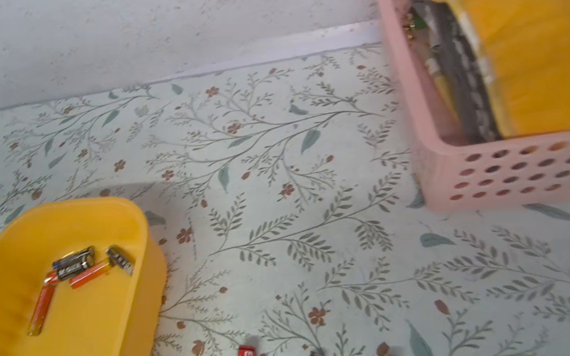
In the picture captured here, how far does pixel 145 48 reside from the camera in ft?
1.584

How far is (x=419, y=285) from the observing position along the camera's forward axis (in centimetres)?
27.1

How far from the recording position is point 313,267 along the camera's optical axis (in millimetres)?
291

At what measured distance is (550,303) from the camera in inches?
9.98

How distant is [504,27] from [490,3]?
0.021m

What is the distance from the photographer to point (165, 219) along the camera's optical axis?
341 millimetres

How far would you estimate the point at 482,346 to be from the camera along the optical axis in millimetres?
244

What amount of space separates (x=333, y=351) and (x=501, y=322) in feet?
0.362

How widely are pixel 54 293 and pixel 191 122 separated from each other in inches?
9.22

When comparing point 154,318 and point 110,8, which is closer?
point 154,318

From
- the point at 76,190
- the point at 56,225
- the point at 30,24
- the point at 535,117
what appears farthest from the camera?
the point at 30,24

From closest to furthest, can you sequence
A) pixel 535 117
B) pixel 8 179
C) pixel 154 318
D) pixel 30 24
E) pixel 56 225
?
pixel 535 117
pixel 154 318
pixel 56 225
pixel 8 179
pixel 30 24

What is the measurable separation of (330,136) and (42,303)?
325mm

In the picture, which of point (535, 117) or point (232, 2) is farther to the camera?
point (232, 2)

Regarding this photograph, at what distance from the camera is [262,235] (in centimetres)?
31.4

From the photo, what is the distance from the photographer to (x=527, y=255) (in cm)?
27.3

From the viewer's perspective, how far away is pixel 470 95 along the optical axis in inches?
12.37

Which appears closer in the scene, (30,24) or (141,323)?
(141,323)

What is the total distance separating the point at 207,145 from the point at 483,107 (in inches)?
10.19

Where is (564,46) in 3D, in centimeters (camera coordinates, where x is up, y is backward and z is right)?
(7.4, -24.5, 16.6)

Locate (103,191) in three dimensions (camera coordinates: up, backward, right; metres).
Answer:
(-0.015, -0.379, -0.217)

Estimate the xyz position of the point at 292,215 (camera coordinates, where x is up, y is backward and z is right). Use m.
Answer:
(-0.032, -0.322, 0.005)
